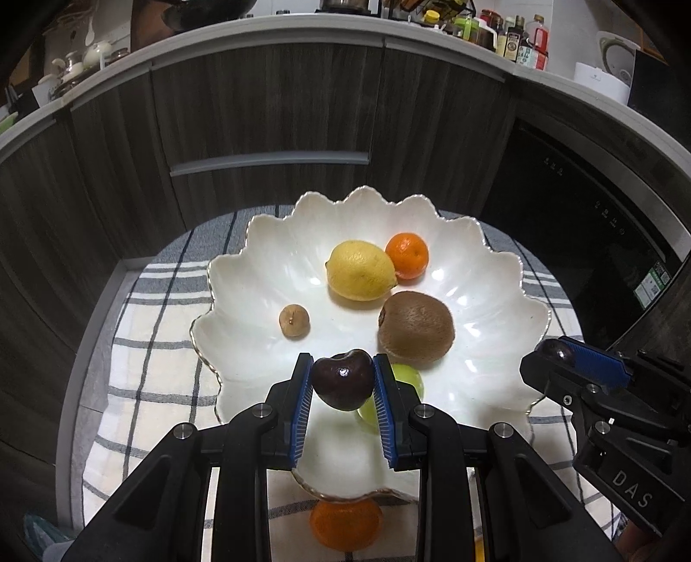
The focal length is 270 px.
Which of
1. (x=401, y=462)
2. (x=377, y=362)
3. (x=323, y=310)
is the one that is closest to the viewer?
(x=401, y=462)

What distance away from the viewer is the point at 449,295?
0.882 feet

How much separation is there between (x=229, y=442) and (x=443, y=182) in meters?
0.856

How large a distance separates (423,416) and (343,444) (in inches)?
4.67

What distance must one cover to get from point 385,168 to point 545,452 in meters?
0.744

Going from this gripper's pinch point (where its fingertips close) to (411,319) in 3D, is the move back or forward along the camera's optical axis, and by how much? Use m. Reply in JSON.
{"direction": "forward", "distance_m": 0.059}

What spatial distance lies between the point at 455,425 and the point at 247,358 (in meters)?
0.158

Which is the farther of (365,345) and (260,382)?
(365,345)

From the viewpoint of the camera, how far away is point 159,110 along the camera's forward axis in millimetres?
454

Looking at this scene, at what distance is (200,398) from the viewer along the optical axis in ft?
0.616

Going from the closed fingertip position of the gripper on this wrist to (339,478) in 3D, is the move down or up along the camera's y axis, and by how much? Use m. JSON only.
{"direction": "down", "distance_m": 0.068}

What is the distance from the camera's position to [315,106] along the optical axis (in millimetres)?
544

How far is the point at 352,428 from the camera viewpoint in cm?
17.9

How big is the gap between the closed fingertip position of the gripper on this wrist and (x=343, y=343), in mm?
100

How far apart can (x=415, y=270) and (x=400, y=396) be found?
0.613 ft

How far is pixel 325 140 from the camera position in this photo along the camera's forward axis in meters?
0.624

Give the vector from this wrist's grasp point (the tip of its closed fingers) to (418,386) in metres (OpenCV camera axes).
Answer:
(0.050, 0.026, 0.033)

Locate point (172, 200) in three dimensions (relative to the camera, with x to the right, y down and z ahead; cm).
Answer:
(-53.9, -29.5, 68.2)

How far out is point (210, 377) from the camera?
0.202 m

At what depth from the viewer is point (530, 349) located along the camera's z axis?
182 millimetres

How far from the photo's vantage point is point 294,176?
0.693 meters

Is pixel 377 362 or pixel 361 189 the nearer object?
pixel 377 362

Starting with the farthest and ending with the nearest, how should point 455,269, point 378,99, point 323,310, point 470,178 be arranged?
point 470,178 > point 378,99 > point 455,269 > point 323,310

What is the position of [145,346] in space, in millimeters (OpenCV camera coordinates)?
(-197, 53, 209)

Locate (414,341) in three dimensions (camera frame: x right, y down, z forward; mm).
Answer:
(53, 35, 188)

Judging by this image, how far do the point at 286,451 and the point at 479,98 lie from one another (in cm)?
83.9

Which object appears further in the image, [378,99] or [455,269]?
[378,99]
